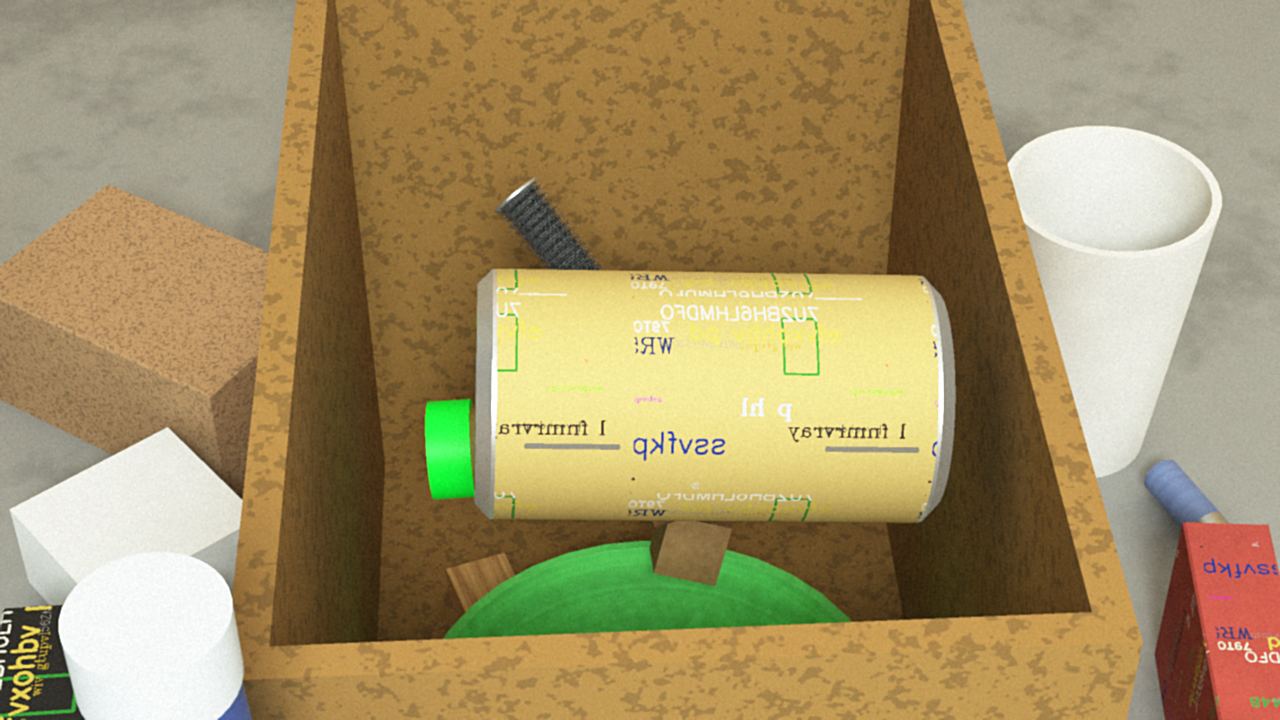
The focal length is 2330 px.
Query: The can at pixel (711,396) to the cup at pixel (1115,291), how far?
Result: 9.8 inches
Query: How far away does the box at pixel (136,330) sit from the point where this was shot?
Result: 32.9 inches
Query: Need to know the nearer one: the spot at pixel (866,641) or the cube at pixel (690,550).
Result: the spot at pixel (866,641)
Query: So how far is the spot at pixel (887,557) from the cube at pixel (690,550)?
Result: 4.2 inches
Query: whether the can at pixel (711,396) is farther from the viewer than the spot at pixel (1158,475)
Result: no
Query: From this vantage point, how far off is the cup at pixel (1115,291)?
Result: 31.0 inches
